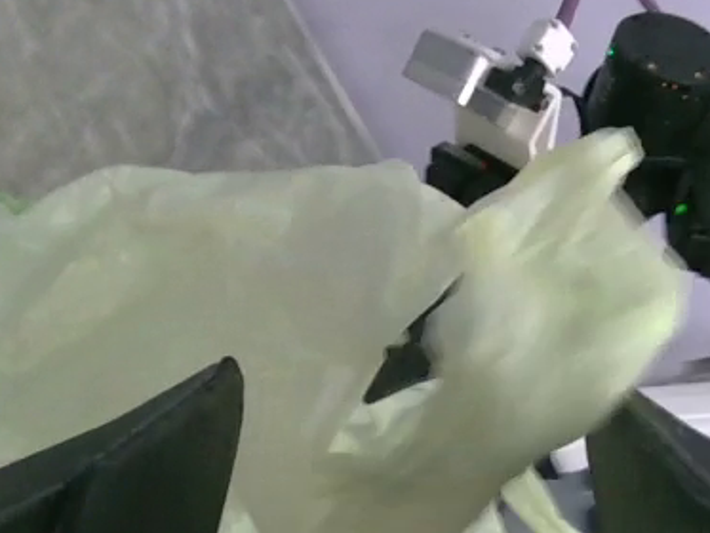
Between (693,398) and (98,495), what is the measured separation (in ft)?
1.923

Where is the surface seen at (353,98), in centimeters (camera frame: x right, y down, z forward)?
(0.0, -18.2, 82.1)

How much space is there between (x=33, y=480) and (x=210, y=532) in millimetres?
50

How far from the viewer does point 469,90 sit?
0.315 metres

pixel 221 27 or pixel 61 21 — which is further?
pixel 221 27

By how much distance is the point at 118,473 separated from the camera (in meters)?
0.098

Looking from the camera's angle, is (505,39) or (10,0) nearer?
(10,0)

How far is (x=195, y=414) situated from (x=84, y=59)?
17.01 inches

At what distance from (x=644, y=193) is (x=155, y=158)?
327 mm

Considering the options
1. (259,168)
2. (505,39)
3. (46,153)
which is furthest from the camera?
(505,39)

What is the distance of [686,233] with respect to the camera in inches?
14.92

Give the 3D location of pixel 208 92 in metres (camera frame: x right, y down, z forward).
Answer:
(-0.111, -0.134, 0.596)

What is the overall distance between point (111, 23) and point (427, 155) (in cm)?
40.0

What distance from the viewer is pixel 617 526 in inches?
4.57

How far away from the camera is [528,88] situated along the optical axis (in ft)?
1.024

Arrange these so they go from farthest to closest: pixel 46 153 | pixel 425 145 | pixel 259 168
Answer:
pixel 425 145 > pixel 259 168 > pixel 46 153

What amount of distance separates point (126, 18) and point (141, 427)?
490 millimetres

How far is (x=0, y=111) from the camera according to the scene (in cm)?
44.2

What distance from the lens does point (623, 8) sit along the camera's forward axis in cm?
68.4

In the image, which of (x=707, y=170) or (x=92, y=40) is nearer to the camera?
(x=707, y=170)

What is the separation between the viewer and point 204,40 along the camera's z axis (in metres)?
0.608

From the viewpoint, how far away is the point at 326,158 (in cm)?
71.7

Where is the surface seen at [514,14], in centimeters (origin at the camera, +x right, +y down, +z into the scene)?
(15.6, -24.5, 72.0)
